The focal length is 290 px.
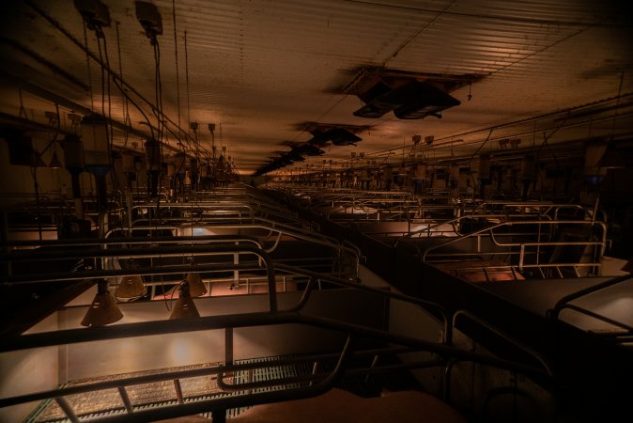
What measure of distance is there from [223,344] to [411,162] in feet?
32.9

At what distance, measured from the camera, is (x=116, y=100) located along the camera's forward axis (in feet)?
13.6

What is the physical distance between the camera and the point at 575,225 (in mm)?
7137

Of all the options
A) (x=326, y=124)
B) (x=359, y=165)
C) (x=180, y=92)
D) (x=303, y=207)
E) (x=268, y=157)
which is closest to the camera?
(x=180, y=92)

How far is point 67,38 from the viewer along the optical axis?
2303 mm

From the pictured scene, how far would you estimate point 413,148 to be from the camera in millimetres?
8320

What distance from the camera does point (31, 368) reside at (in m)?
2.66

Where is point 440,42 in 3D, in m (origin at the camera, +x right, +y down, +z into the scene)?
(0.99, -1.35, 2.33)

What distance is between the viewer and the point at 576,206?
3.65 meters

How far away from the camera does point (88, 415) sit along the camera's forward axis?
259 centimetres

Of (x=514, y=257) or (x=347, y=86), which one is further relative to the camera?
(x=514, y=257)

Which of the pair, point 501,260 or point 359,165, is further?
point 359,165

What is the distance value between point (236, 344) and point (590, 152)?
5.05 meters

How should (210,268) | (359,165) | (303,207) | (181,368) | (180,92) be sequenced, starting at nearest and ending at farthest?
(210,268), (181,368), (180,92), (303,207), (359,165)

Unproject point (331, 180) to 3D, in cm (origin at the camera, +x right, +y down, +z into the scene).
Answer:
(139, -274, 2606)

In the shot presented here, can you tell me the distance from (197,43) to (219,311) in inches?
105

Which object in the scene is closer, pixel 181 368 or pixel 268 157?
pixel 181 368

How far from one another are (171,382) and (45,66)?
11.1 feet

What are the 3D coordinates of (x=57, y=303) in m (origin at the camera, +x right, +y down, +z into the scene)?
(-2.51, 0.89, 2.81)

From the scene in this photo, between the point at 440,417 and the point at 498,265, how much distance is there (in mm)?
3547

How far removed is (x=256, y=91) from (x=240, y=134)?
3.63 m

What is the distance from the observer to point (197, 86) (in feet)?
11.3

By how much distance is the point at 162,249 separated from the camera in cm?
147
